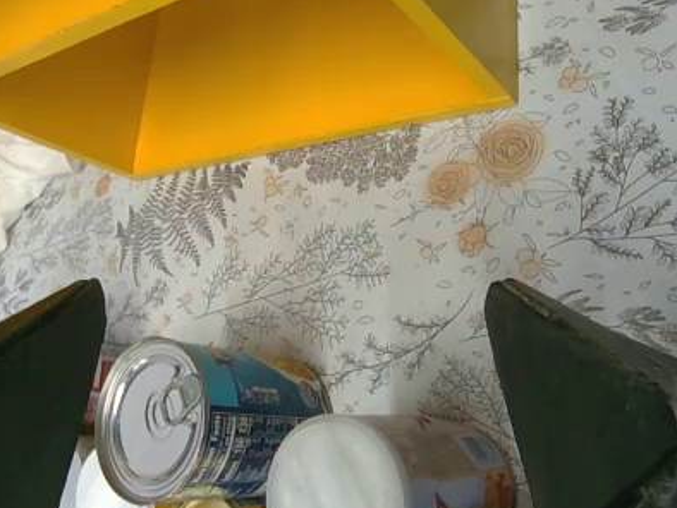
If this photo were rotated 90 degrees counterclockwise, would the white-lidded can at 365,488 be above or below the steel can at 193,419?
above
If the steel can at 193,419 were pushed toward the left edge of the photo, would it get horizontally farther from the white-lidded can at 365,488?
yes
